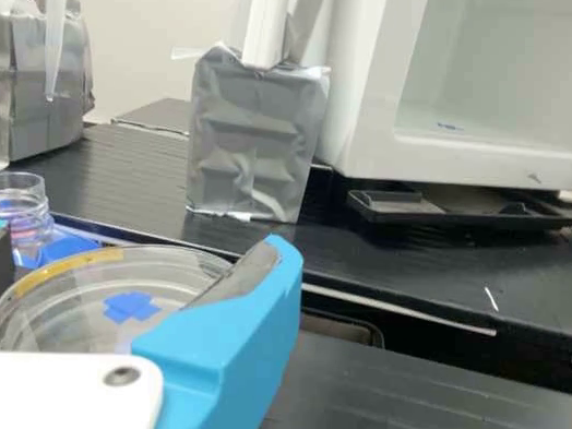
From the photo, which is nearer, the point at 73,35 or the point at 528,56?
the point at 73,35

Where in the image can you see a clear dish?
[74,317]

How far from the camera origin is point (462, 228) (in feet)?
1.38

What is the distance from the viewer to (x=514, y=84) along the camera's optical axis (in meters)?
0.58

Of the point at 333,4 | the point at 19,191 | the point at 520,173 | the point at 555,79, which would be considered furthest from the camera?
the point at 555,79

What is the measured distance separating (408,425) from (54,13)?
1.208 feet

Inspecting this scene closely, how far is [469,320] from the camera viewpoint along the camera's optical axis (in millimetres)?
291

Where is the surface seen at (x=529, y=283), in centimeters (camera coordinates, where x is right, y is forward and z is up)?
(17.0, 34.0, -4.8)

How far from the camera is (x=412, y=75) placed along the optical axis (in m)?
0.67

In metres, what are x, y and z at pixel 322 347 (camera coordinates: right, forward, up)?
(0.017, 0.224, -0.062)

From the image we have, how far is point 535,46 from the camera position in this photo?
22.03 inches

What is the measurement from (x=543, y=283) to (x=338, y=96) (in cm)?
20.0

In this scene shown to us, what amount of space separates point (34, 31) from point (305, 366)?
35.5 cm

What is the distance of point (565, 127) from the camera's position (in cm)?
52.1

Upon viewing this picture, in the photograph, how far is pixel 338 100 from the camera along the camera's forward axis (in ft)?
1.22

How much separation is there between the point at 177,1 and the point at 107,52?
22.0cm

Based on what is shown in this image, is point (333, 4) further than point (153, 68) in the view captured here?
No

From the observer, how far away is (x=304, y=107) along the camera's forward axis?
341 mm
